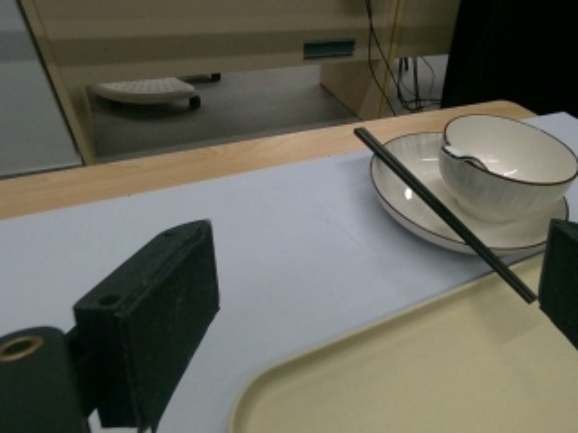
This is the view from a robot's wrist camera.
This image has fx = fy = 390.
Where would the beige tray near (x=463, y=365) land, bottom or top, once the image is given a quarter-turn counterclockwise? top
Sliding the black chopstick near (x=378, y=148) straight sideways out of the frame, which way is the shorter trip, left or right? right
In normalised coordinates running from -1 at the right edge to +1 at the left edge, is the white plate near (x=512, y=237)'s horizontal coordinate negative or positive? negative
